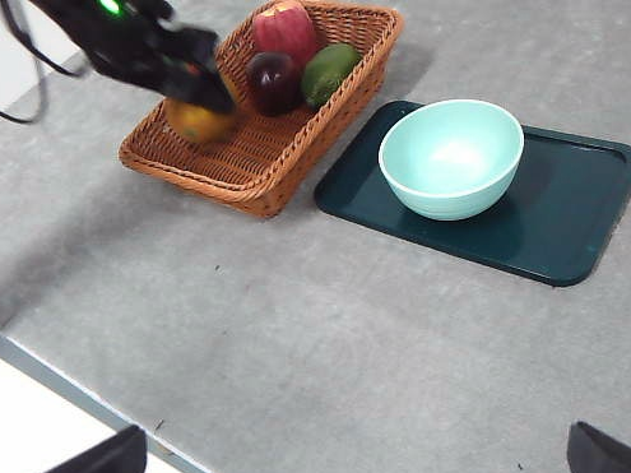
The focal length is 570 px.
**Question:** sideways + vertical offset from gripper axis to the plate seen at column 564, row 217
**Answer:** Right by 6.9 inches, then down by 1.4 inches

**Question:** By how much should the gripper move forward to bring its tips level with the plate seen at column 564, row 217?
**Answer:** 14.8 inches

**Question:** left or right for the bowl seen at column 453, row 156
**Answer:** Right

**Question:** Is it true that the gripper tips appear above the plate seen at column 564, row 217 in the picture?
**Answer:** No

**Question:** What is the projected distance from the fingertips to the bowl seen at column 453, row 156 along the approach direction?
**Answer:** 17.2 inches

